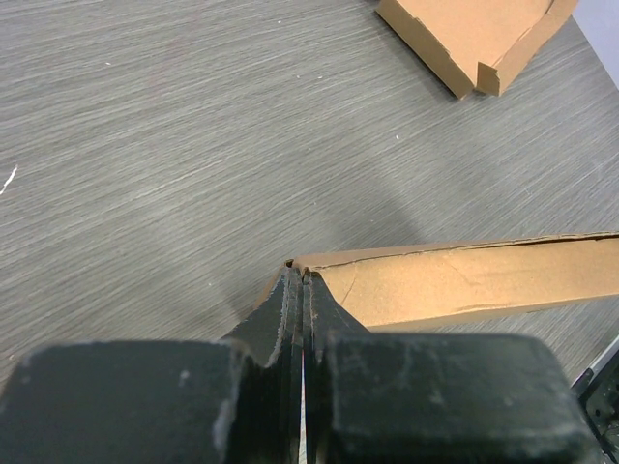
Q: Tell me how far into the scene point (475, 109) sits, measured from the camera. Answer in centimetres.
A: 40.5 centimetres
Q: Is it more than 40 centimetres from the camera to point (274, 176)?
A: no
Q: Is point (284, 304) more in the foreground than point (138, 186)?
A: yes
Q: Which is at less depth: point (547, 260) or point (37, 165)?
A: point (547, 260)
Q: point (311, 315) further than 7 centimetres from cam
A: yes
